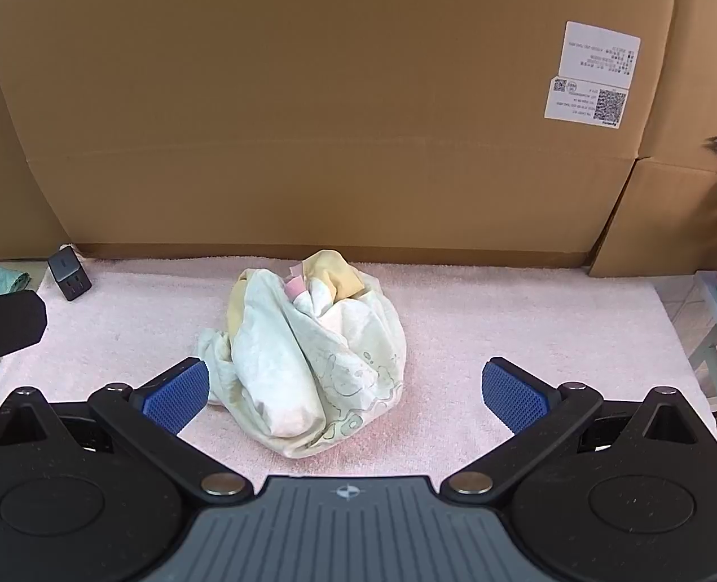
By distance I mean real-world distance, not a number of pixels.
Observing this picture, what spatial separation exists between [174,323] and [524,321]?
380 mm

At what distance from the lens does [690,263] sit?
0.43 meters

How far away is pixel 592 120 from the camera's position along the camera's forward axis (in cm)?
31.6

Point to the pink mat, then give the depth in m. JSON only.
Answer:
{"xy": [535, 324], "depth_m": 0.421}

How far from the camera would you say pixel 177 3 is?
25.8 cm

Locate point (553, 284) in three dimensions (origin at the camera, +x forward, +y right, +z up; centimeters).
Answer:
(45.7, 22.8, 0.6)

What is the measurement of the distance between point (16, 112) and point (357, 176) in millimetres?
395

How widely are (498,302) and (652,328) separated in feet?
0.65

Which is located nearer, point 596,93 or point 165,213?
point 596,93

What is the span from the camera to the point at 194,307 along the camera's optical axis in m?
0.45

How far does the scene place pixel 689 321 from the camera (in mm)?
521

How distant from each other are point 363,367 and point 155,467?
0.26m

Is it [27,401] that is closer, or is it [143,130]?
[27,401]

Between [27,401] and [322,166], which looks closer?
[27,401]

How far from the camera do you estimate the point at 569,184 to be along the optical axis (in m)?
0.37

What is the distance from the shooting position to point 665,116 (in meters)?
0.30

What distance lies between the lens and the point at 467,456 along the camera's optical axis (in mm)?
329

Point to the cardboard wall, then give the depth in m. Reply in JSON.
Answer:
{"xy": [309, 93], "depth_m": 0.321}

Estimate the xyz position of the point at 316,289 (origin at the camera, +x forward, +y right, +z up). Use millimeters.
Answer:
(363, -36, 1)
